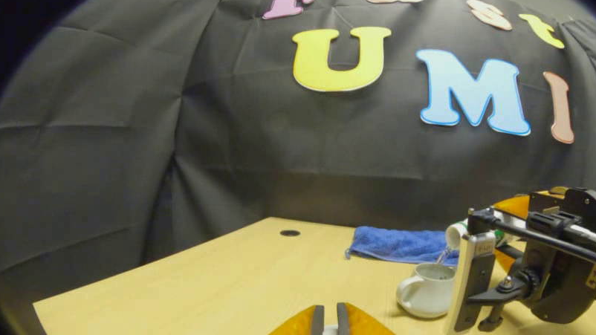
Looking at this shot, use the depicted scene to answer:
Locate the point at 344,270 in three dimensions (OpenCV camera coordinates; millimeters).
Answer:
(89, 231, 429)

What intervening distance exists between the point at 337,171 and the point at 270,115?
32.6 centimetres

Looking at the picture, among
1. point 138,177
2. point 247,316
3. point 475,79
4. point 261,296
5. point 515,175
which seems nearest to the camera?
point 247,316

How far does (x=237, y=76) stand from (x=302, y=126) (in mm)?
369

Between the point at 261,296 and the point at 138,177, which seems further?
the point at 138,177

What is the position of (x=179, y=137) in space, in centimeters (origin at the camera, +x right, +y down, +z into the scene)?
(-49.9, -15.7, 92.0)

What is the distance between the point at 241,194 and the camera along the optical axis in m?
0.90

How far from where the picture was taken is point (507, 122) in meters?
0.55

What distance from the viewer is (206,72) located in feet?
2.98

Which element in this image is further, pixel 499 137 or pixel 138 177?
pixel 138 177

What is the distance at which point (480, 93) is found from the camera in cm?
58.5

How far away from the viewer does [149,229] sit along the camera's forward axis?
771 millimetres

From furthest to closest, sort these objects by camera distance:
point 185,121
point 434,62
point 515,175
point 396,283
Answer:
point 185,121
point 434,62
point 515,175
point 396,283

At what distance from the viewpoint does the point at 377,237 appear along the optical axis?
0.54 metres

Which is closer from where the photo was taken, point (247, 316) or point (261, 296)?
point (247, 316)

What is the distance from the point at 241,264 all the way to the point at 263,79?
0.72m

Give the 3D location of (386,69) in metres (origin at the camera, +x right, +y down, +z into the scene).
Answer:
(0.279, -0.391, 0.718)

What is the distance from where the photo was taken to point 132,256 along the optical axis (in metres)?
0.68

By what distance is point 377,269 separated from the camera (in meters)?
0.43

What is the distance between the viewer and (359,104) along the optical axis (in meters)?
0.75

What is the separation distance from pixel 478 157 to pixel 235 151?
840 mm

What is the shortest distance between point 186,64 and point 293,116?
61.4cm

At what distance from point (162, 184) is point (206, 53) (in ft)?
2.19
